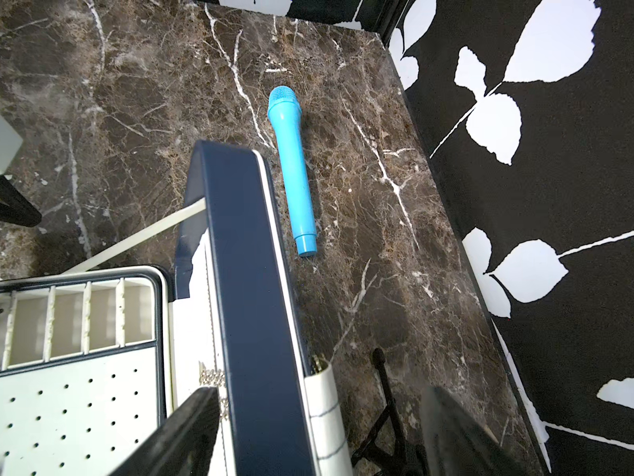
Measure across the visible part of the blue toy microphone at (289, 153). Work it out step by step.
True size ≈ 23.4 cm
Edge pixels: (281, 85), (302, 256)
Size in the image = sqrt((302 - 281)^2 + (256 - 85)^2) = 172 px
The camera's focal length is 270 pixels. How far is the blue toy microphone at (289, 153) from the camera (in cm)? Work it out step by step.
Distance = focal length * true size / size in the image = 270 * 23.4 / 172 = 36.7 cm
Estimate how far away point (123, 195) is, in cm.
31.6
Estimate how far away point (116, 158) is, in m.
0.329
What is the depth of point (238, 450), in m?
0.085
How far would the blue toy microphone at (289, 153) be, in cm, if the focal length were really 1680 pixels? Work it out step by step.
Distance = focal length * true size / size in the image = 1680 * 23.4 / 172 = 228.6 cm
